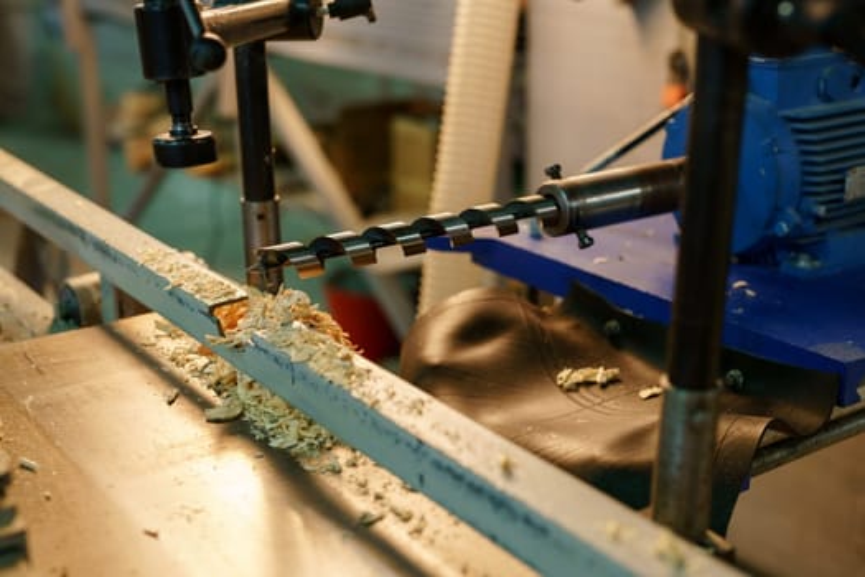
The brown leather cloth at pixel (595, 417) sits one hundred fifty-five centimetres from the camera.
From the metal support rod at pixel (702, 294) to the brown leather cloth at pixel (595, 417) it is forty-five centimetres.
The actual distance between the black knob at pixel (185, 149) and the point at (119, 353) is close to twenty-six centimetres.
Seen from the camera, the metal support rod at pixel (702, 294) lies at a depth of one hundred eleven centimetres.
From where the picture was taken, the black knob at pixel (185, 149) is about one hundred forty-four centimetres away.
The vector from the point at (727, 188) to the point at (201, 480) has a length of fifty-three centimetres.
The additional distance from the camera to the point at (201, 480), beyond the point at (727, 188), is twenty-six centimetres.
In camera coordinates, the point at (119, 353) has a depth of one hundred fifty-nine centimetres.
